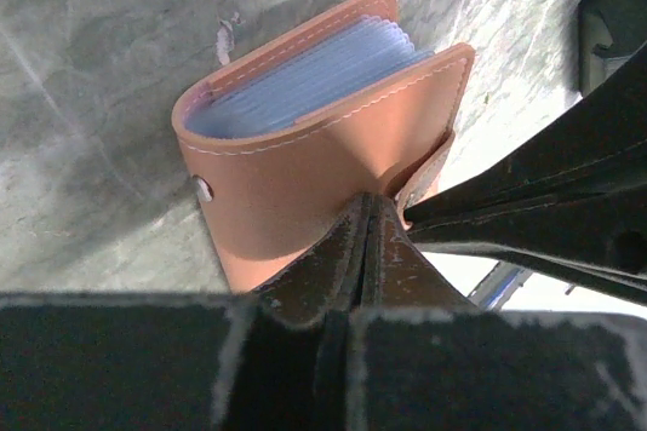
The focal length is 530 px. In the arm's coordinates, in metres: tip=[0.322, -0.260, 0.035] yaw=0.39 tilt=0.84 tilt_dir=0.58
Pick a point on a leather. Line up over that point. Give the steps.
Leather: at (364, 147)
Spot straight below the gripper: (308, 157)
Error right in the image ≈ -0.003 m
Error up in the image ≈ 0.024 m
Image right, in the arm's axes = (cos(yaw), sin(yaw)) = (cos(0.39), sin(0.39)) = (0.925, 0.380)
Image up, in the arm's axes = (-sin(yaw), cos(yaw)) = (-0.380, 0.925)
Move = error right · image right + error up · image up = -0.003 · (0.925, 0.380) + 0.024 · (-0.380, 0.925) = (-0.012, 0.021) m
New position = tip + move = (0.322, -0.260) + (-0.012, 0.021) = (0.310, -0.239) m
Length of the move = √((-0.012)² + 0.021²) = 0.024 m
Lined up already (within 0.02 m)? 0.024 ≥ 0.02, so no
